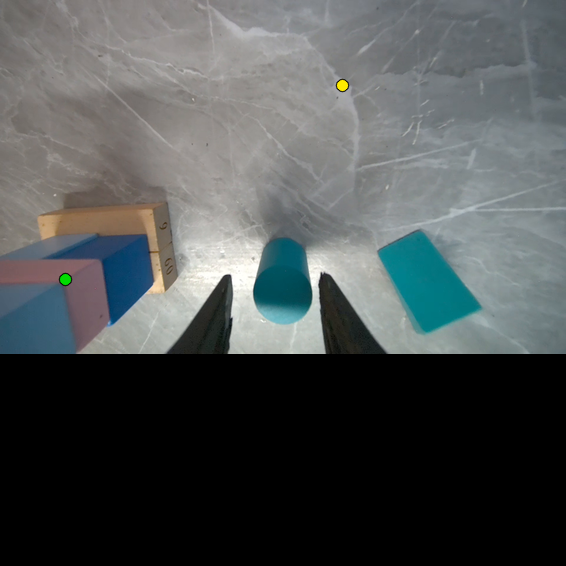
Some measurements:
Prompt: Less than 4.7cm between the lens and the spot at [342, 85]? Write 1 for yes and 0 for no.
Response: 0

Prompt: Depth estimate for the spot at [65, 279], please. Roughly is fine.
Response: About 7cm

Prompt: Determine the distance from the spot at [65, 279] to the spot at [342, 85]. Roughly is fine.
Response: About 15cm

